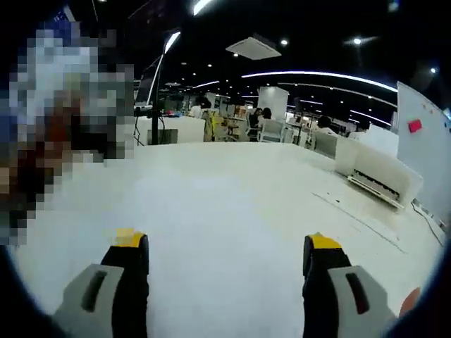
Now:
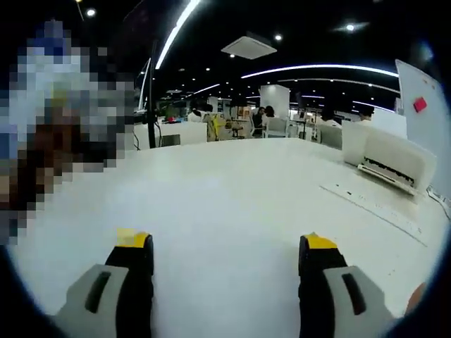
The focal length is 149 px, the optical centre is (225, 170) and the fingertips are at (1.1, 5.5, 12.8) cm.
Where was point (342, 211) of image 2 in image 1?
[330, 216]
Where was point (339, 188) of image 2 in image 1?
[329, 196]
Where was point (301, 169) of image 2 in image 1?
[297, 177]
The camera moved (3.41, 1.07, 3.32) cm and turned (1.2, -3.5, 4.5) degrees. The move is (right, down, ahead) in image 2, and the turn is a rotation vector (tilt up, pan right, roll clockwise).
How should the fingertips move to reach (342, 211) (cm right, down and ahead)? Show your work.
Match in image 1: (330, 216)
Lens distortion: too large to triangulate
Depth by eye ~ 15.9 cm
Right of the camera ~ 16.7 cm
Down from the camera ~ 5.9 cm
Offset = (right, down, depth) - fingertips = (16.7, 5.9, 15.9) - (1.1, 5.5, 12.8) = (15.6, 0.4, 3.1) cm
Would the fingertips close on that exact spot? no
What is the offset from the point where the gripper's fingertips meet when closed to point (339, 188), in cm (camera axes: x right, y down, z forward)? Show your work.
Match in image 1: (329, 196)
Lens distortion: too large to triangulate
Depth by eye ~ 22.7 cm
Right of the camera ~ 22.2 cm
Down from the camera ~ 3.5 cm
Offset = (right, down, depth) - fingertips = (22.2, 3.5, 22.7) - (1.1, 5.5, 12.8) = (21.1, -2.0, 9.9) cm
Would the fingertips close on that exact spot? no
